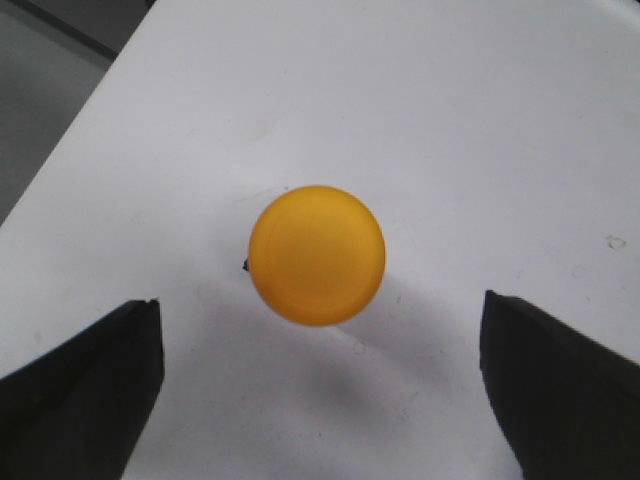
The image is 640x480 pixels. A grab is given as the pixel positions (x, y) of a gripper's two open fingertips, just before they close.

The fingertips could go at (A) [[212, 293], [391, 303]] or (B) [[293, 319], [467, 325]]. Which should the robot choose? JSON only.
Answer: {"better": "A", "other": "finger_hits_object"}

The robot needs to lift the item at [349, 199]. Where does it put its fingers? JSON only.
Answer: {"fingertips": [[252, 188], [363, 338]]}

